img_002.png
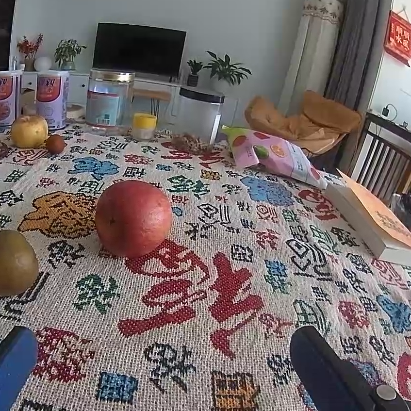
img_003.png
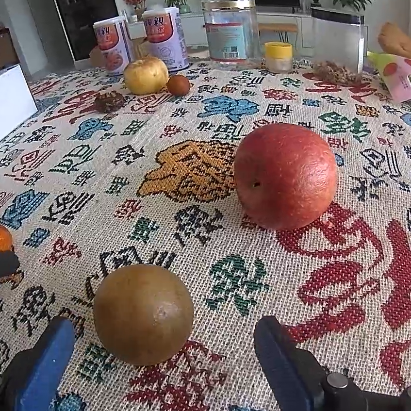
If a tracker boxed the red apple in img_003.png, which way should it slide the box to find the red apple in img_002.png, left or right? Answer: Left
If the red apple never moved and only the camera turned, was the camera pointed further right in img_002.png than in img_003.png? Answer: Yes
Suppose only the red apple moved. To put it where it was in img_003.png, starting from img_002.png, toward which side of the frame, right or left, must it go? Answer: Right
